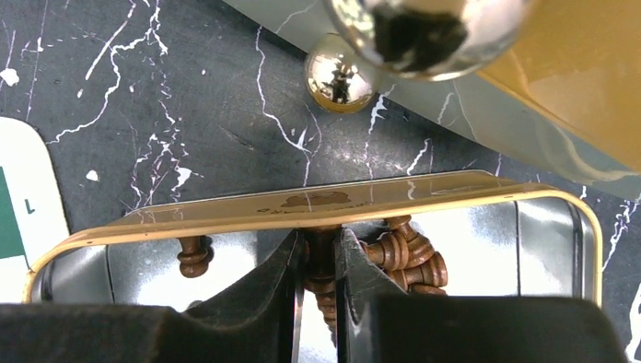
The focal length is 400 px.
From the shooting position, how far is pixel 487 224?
179mm

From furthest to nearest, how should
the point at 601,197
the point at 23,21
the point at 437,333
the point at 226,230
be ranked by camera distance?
1. the point at 601,197
2. the point at 23,21
3. the point at 226,230
4. the point at 437,333

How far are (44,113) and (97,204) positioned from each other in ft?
0.14

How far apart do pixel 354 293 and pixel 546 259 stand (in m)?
0.14

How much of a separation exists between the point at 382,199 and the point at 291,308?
0.06 meters

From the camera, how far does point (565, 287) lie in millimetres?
183

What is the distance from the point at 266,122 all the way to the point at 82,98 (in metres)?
0.07

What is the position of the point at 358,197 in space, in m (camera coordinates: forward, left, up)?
(0.150, -0.015, -0.006)

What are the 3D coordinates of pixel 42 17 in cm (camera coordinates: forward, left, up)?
(16.3, 10.9, 6.4)

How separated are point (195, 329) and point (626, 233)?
22.1 centimetres

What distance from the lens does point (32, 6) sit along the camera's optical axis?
16.2cm

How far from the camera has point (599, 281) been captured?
0.555 feet

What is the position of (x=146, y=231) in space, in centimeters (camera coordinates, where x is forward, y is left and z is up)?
(13.0, 5.5, -1.6)

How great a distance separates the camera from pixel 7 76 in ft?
0.54

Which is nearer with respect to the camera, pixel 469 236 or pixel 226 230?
pixel 226 230

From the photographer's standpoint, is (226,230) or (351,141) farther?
(351,141)

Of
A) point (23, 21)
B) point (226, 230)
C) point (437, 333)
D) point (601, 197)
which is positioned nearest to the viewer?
point (437, 333)

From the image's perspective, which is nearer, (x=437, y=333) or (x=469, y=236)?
(x=437, y=333)

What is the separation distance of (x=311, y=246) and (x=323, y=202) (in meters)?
0.02

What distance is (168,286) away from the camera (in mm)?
174

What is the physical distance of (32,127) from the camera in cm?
16.7

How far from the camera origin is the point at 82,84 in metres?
0.17

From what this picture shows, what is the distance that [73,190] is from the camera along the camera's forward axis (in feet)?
0.56
